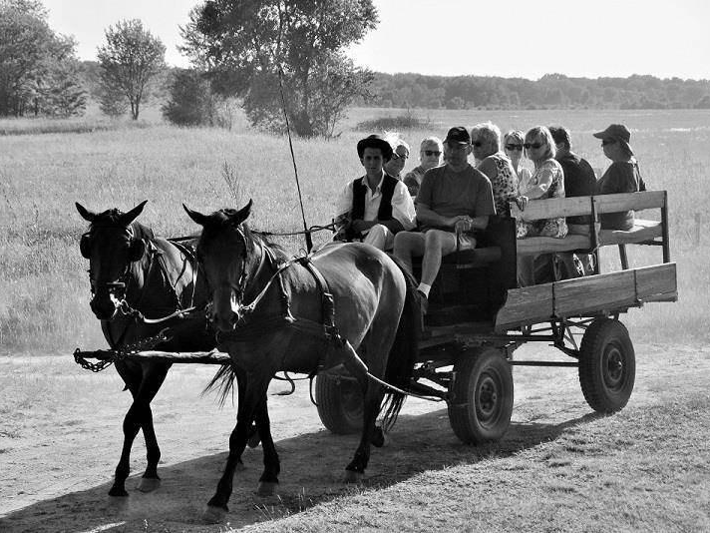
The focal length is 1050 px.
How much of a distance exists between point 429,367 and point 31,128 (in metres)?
44.9

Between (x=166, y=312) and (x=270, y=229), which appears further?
(x=270, y=229)

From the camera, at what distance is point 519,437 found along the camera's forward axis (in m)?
8.22

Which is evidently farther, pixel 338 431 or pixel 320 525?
pixel 338 431

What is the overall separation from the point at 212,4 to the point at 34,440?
1834 inches

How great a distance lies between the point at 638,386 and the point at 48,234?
1108cm

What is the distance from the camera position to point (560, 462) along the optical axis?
7173mm

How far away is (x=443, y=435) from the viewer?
8.45 m

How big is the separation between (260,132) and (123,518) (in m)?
44.2

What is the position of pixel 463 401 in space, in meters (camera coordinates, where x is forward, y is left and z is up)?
(7.69, -0.79, -0.99)

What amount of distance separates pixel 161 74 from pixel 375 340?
68471mm

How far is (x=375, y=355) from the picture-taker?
23.9 ft

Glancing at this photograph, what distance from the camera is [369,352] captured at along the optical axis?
729 cm

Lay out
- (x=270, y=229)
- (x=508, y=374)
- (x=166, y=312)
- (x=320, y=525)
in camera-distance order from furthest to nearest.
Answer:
1. (x=270, y=229)
2. (x=508, y=374)
3. (x=166, y=312)
4. (x=320, y=525)

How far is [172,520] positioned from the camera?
605 cm

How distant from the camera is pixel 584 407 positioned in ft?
30.7

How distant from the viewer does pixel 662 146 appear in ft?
146

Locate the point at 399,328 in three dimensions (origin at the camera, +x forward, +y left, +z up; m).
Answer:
(7.46, -0.32, -0.44)

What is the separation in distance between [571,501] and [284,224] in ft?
44.4

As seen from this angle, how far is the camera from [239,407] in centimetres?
619

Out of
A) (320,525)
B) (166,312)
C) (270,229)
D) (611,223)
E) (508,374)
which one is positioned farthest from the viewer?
(270,229)

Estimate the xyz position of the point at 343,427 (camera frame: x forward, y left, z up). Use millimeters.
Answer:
(8531, 94, -1314)
